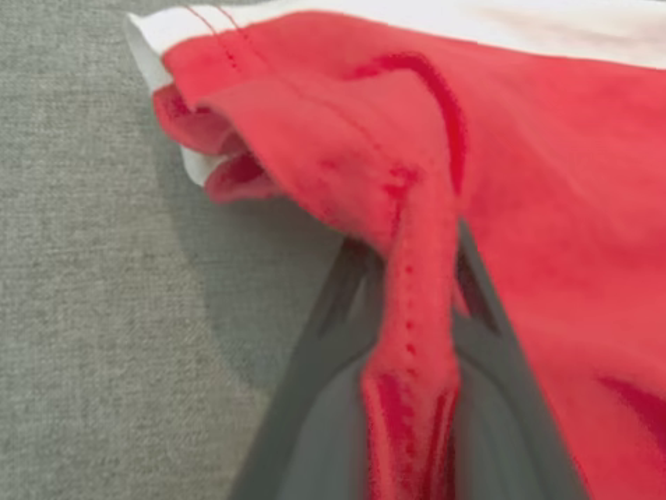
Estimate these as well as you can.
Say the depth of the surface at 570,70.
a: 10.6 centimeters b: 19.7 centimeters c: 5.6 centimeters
b: 19.7 centimeters
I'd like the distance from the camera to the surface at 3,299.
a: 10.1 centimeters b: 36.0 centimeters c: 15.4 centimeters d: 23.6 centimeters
c: 15.4 centimeters
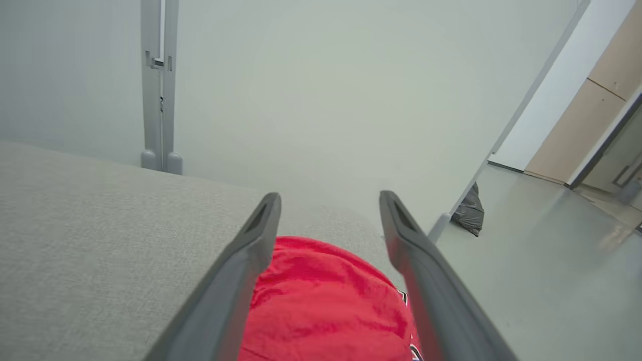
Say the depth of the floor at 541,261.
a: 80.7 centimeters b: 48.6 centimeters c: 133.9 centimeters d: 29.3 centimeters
c: 133.9 centimeters
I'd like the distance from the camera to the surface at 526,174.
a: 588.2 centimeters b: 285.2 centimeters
b: 285.2 centimeters
